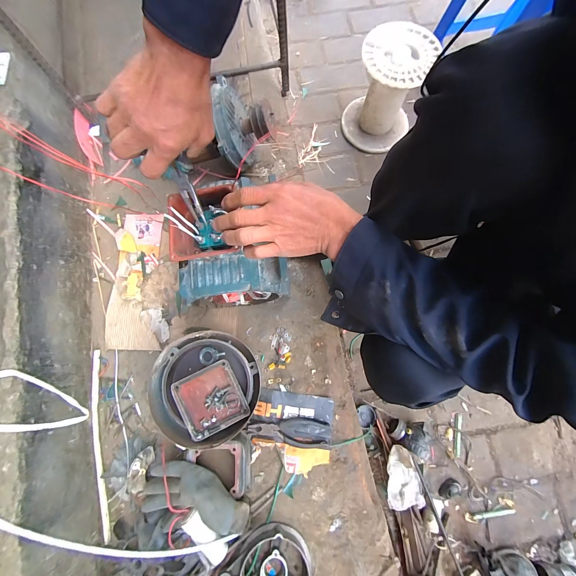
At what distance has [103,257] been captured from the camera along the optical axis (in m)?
0.626

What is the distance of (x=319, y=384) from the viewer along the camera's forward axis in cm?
57.5

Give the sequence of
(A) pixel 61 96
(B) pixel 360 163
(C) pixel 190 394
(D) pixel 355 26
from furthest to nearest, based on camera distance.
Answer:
1. (D) pixel 355 26
2. (B) pixel 360 163
3. (A) pixel 61 96
4. (C) pixel 190 394

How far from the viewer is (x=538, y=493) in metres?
0.681

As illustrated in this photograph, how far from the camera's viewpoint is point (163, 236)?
62.6 cm

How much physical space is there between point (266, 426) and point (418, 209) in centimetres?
48.4

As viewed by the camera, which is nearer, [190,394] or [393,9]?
[190,394]

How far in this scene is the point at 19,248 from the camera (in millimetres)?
454

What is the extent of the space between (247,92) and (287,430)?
77.7 cm

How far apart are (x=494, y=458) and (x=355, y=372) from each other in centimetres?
41.4

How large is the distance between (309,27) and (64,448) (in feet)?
4.917

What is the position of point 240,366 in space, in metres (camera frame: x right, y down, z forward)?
(-0.093, 0.151, 0.512)

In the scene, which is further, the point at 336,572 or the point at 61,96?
the point at 61,96

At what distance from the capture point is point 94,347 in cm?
56.8

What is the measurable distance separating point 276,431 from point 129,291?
0.434 meters

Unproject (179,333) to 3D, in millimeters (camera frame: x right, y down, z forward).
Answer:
(-234, 98, 573)

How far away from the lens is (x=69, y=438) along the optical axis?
476mm

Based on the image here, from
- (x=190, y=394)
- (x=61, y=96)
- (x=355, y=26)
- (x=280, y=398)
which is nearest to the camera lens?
(x=190, y=394)

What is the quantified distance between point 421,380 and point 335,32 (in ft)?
4.272

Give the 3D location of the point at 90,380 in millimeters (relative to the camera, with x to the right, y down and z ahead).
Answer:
(-401, 188, 538)

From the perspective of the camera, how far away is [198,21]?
0.230m

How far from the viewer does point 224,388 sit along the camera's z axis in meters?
0.488

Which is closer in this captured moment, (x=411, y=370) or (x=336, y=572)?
(x=411, y=370)
